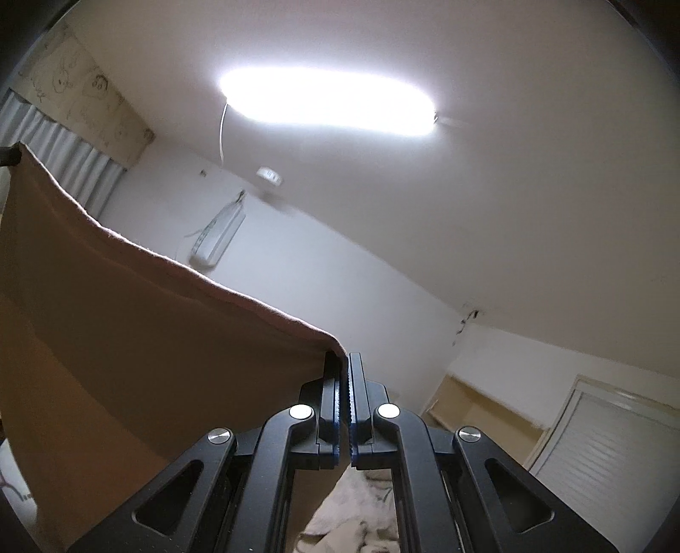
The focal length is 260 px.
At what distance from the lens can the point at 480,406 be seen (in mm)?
1376

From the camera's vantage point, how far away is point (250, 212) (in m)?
1.212

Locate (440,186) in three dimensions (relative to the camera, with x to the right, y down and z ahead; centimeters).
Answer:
(21.9, -23.0, 51.6)

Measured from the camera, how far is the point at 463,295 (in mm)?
1133

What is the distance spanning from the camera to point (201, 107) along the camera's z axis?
60.0 cm

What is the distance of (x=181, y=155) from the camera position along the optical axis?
109.5 centimetres

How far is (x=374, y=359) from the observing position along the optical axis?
1405 millimetres

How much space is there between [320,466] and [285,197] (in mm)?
1228

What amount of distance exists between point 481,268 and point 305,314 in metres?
0.859

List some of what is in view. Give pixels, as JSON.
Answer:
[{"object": "shuttered door", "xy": [608, 472]}, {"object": "garment", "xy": [140, 340]}]

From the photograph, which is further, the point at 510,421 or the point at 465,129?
the point at 510,421

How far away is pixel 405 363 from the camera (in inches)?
57.12

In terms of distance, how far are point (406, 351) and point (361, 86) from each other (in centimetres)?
134.7

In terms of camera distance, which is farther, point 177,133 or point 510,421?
point 510,421

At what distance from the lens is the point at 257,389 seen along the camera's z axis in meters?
0.119

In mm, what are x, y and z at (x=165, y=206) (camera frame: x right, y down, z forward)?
(-926, -447, 1106)

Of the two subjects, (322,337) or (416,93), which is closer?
(322,337)

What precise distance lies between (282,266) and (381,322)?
0.595 m
